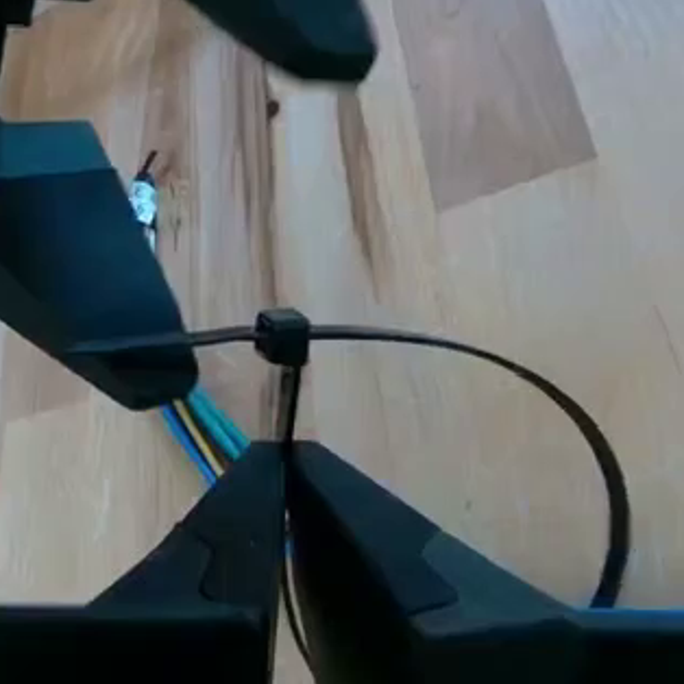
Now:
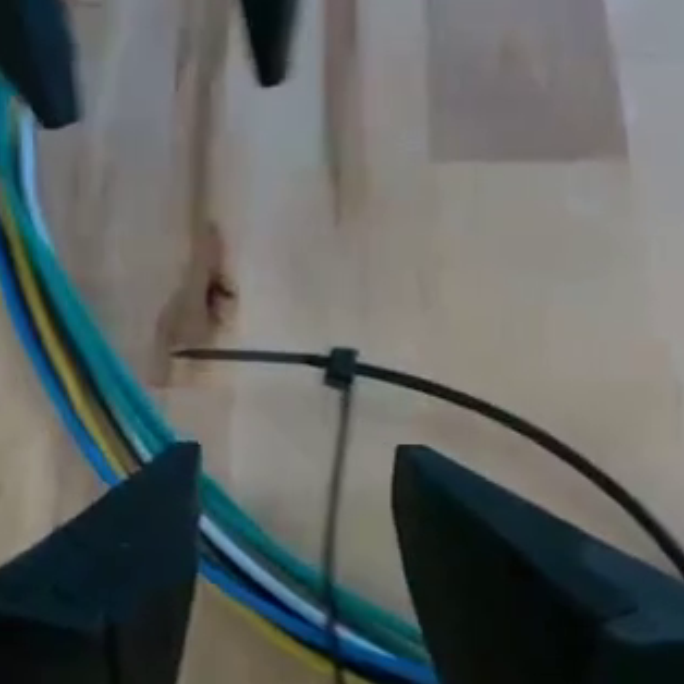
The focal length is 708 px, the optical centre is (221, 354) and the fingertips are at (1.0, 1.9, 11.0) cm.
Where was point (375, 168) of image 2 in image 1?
[394, 232]
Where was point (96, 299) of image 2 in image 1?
[220, 396]
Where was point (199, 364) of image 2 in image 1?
[291, 418]
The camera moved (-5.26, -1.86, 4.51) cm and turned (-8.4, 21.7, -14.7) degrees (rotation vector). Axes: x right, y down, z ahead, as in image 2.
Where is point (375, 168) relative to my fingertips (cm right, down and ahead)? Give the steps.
Same point in image 1: (394, 232)
Lens distortion: small
Corrected for the turn = (394, 232) rotated by (8.4, -21.7, 14.7) degrees = (165, 141)
Shift in x = 165 − 375 = -210 px
Pixels from centre = 165 − 221 = -56 px
Depth = (focal length × move right − pixels from centre × move ahead) / shift = (708 × (-5.26) − (-56) × 4.51) / (-210) = (-3724.08 − (-252.56)) / (-210) = -3471.52 / (-210) = 16.5 cm
Right of the camera = (x − centre x) × depth / focal length = (375 − 221) × 16.5 / 708 = 3.6 cm
Down from the camera = (y − centre y) × depth / focal length = (168 − 354) × 16.5 / 708 = -4.3 cm
Offset = (right, down, depth) − fingertips = (3.6, -4.3, 16.5) − (1.0, 1.9, 11.0) = (2.6, -6.2, 5.5) cm
Would the fingertips close on that exact spot? no
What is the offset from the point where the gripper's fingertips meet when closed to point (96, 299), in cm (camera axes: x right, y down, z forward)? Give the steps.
Same point in image 1: (220, 396)
Lens distortion: small
Corrected for the turn = (220, 396) rotated by (8.4, -21.7, 14.7) degrees = (-57, 253)
Shift in x = -57 − 96 = -153 px
Pixels from centre = -57 − 221 = -278 px
Depth = (focal length × move right − pixels from centre × move ahead) / shift = (708 × (-5.26) − (-278) × 4.51) / (-153) = (-3724.08 − (-1253.78)) / (-153) = -2470.3 / (-153) = 16.1 cm
Right of the camera = (x − centre x) × depth / focal length = (96 − 221) × 16.1 / 708 = -2.8 cm
Down from the camera = (y − centre y) × depth / focal length = (299 − 354) × 16.1 / 708 = -1.3 cm
Offset = (right, down, depth) − fingertips = (-2.8, -1.3, 16.1) − (1.0, 1.9, 11.0) = (-3.8, -3.2, 5.1) cm
Would the fingertips close on that exact spot? no
